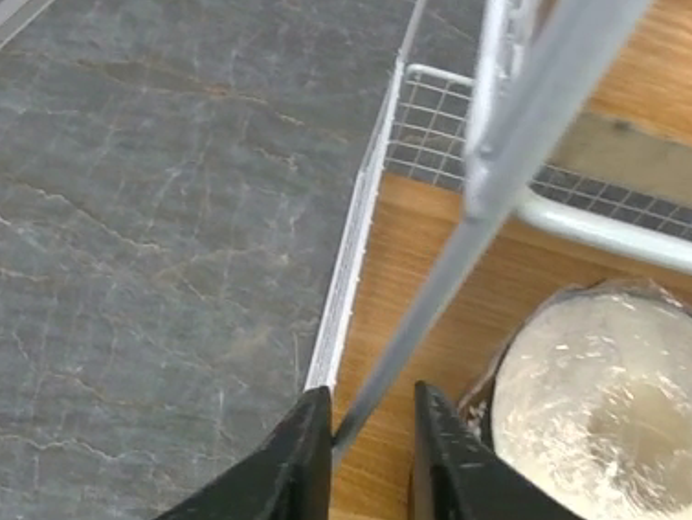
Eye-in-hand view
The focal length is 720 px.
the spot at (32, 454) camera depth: 28.1cm.
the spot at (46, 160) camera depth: 35.0cm.
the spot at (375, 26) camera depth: 44.0cm.
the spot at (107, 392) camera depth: 29.9cm.
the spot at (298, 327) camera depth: 32.9cm.
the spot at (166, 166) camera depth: 36.2cm.
